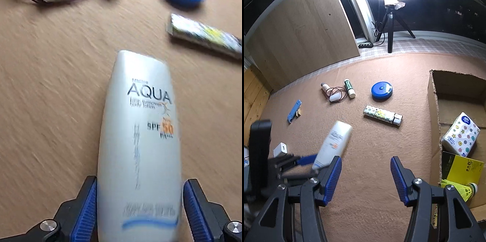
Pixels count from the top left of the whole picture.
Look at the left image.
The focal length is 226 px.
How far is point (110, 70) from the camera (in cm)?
14.8
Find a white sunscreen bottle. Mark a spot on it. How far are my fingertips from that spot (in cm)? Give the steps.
Where the fingertips would meet: pixel (140, 180), depth ≈ 13.1 cm
White sunscreen bottle: pixel (139, 137), depth ≈ 10.6 cm
Ahead = object depth - fingertip depth = 10.6 - 13.1 = -2.5 cm
Right of the fingertips ≈ 0.0 cm
Down from the fingertips ≈ -2.7 cm
Distance = √(ahead² + right² + down²) = √((-2.5)² + 0.0² + (-2.7)²) = 3.7 cm
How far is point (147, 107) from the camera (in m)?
0.114
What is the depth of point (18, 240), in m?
0.066
